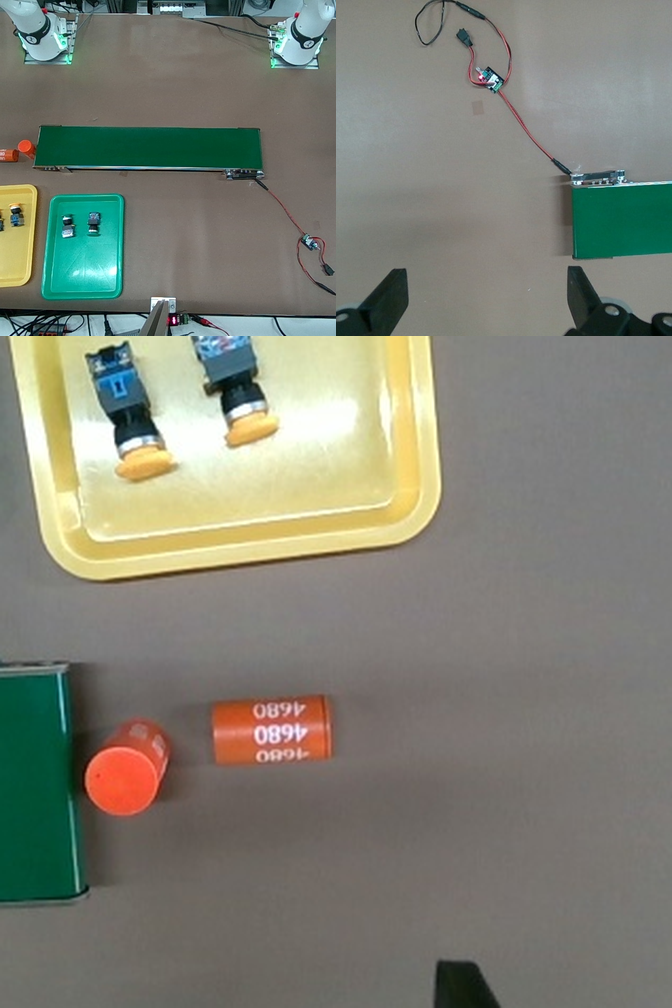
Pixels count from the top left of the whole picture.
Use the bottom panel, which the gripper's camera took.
[INFO] distance from camera to point (111, 769) (cm): 50.1
[INFO] point (501, 979) or the yellow buttons at (124, 407) in front: yellow buttons at (124, 407)
[INFO] point (289, 848) camera distance (cm): 60.3
[INFO] point (438, 933) depth estimate (cm): 62.6
[INFO] depth at point (211, 468) (cm): 55.4
